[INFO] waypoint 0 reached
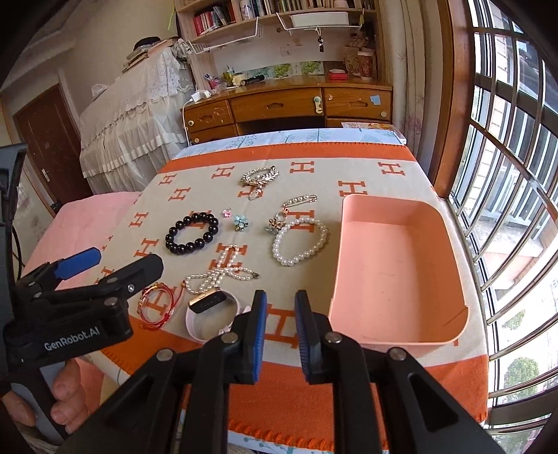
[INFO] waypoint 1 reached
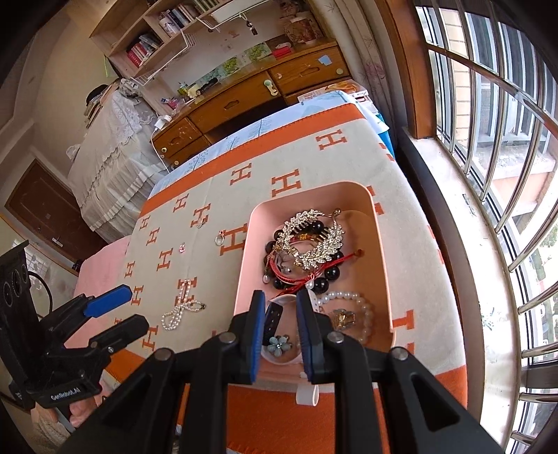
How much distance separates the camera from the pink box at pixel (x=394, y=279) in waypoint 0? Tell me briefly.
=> Approximately 209 millimetres.
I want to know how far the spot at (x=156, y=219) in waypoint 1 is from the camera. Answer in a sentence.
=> The camera is 481 millimetres from the spot at (x=156, y=219) in waypoint 1.
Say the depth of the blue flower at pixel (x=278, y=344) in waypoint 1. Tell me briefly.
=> About 176 millimetres.
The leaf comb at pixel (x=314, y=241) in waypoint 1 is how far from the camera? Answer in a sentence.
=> The camera is 219 millimetres from the leaf comb at pixel (x=314, y=241) in waypoint 1.
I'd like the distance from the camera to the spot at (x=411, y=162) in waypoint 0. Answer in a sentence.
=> That's 357 millimetres.
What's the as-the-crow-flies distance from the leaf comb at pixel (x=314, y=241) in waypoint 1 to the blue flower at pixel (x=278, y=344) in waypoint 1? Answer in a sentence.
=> They're about 108 millimetres apart.
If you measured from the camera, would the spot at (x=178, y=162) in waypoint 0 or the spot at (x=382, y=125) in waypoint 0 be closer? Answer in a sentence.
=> The spot at (x=178, y=162) in waypoint 0 is closest.
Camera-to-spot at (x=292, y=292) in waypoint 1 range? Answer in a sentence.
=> It's 195 millimetres away.
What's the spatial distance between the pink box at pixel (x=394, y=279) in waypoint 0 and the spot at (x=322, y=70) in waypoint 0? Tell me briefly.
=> Straight line: 1503 millimetres.
